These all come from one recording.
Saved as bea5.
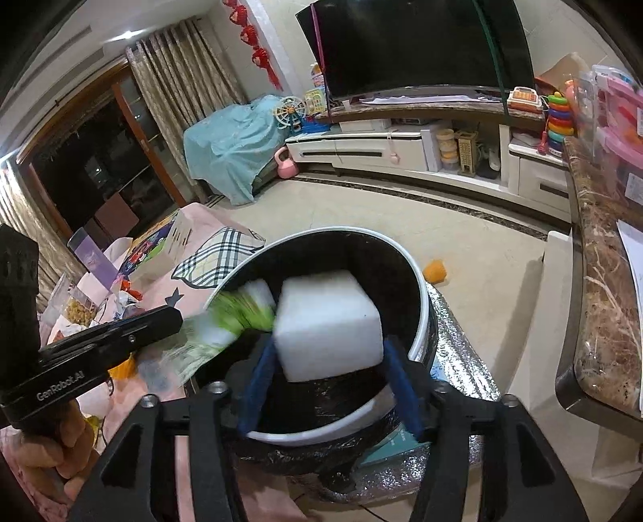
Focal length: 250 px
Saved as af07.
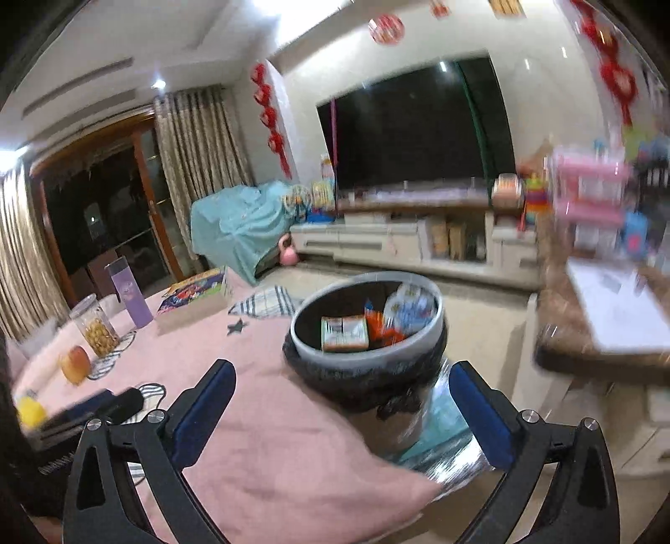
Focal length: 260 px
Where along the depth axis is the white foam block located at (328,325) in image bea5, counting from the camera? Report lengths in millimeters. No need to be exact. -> 99 millimeters.
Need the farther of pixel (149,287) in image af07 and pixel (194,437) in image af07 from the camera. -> Pixel (149,287) in image af07.
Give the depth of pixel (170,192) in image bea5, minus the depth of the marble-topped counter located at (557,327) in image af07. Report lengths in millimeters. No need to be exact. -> 2001 millimeters.
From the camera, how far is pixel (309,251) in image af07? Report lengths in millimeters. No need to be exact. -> 2045 millimeters.
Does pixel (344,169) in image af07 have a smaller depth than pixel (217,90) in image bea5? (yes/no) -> Yes.
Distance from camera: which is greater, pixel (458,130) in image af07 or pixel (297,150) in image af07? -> Pixel (297,150) in image af07.
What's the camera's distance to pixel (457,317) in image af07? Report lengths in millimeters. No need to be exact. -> 1033 millimeters.
